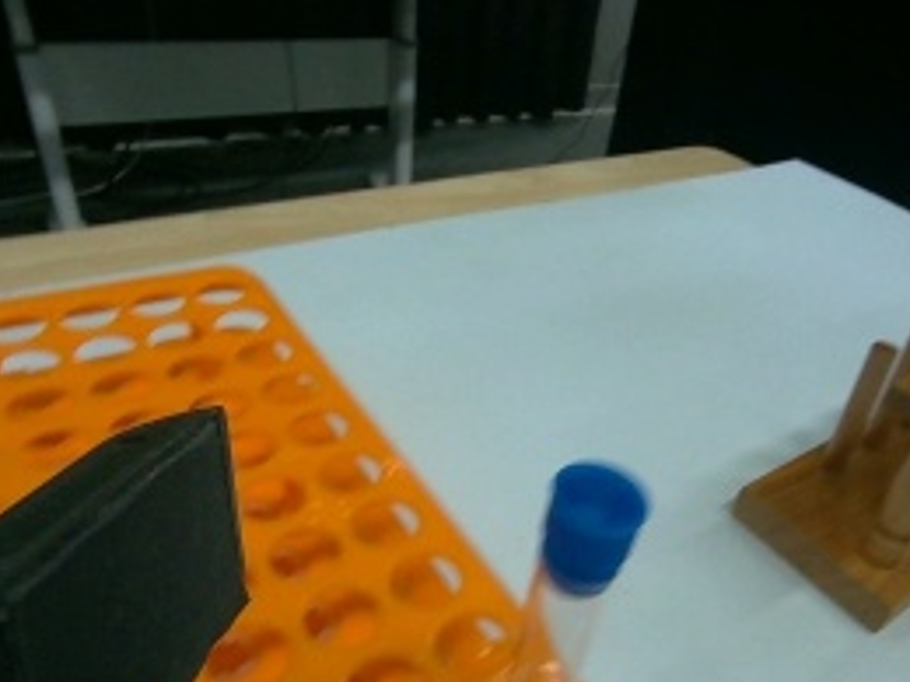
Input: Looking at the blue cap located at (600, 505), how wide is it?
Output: 14 mm
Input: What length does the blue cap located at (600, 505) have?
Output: 22 mm
